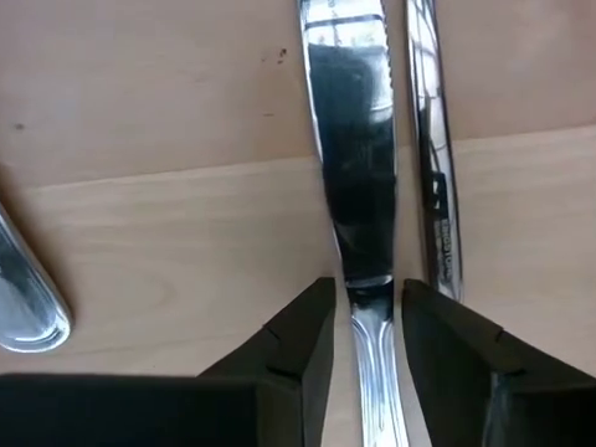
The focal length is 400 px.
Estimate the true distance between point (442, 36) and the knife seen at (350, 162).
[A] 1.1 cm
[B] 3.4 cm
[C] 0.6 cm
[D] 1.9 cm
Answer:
B
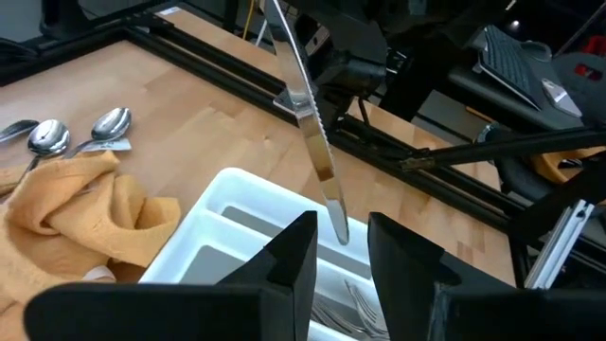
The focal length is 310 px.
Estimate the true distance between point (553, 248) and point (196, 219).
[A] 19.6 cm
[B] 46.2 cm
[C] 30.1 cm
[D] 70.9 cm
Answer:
B
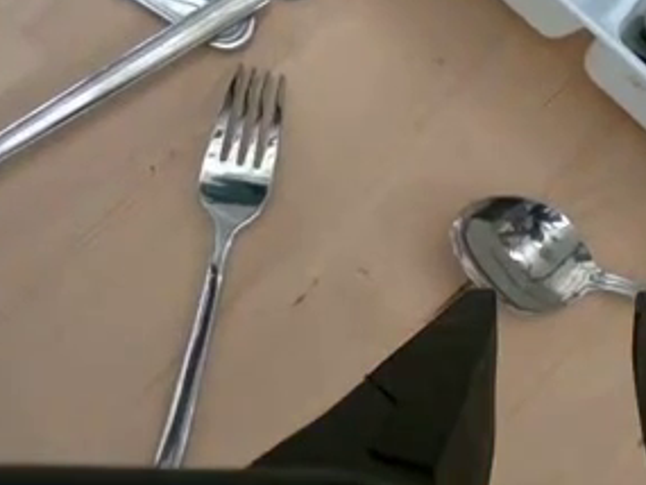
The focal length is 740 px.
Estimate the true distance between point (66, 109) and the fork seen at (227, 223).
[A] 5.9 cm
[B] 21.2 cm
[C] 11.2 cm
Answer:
A
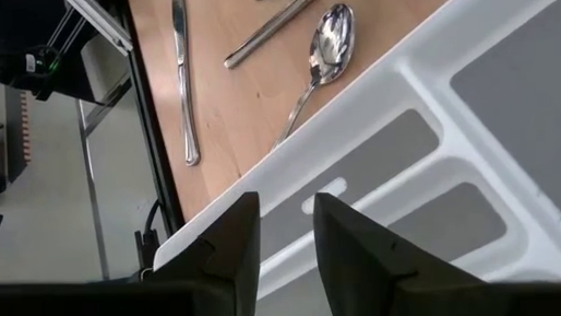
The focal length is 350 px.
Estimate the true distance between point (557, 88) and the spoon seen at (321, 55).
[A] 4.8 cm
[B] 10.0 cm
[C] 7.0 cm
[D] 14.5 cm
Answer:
D
